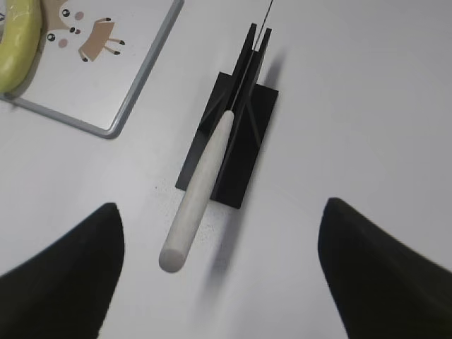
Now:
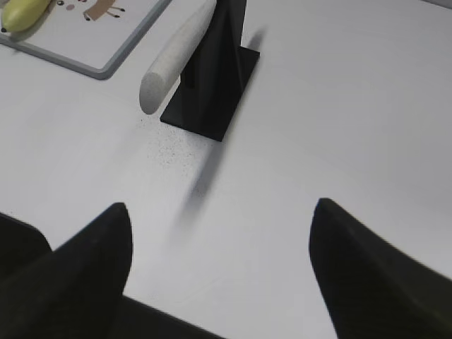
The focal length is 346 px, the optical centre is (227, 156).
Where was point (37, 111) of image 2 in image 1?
[50, 184]
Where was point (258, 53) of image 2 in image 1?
[276, 92]
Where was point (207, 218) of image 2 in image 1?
[228, 297]
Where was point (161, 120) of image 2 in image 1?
[176, 186]
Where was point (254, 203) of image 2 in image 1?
[273, 278]
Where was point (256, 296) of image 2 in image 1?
out of view
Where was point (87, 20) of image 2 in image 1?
[84, 60]
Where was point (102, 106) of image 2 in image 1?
[115, 173]
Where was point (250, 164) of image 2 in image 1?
[268, 234]
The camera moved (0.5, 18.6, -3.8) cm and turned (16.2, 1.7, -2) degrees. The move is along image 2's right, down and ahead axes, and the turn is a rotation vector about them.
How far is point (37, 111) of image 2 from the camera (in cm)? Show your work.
Match in image 1: (50, 184)
Lens distortion: small
With the camera's turn undone = (50, 184) rotated by (-16.2, -1.7, 2) degrees = (22, 282)
Disparity in y = 282 - 111 = 171 px
Pixels from centre = 282 - 156 = 126 px
Depth = (focal length * move down - pixels from centre * move ahead) / disparity = (346 * 18.6 - 126 * (-3.8)) / 171 = (6435.6 - (-478.8)) / 171 = 6914.4 / 171 = 40.4 cm
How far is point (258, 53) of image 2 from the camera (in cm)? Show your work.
Match in image 1: (276, 92)
Lens distortion: small
With the camera's turn undone = (276, 92) rotated by (-16.2, -1.7, 2) degrees = (265, 192)
Disparity in y = 192 - 53 = 139 px
Pixels from centre = 192 - 156 = 36 px
Depth = (focal length * move down - pixels from centre * move ahead) / disparity = (346 * 18.6 - 36 * (-3.8)) / 139 = (6435.6 - (-136.8)) / 139 = 6572.4 / 139 = 47.3 cm
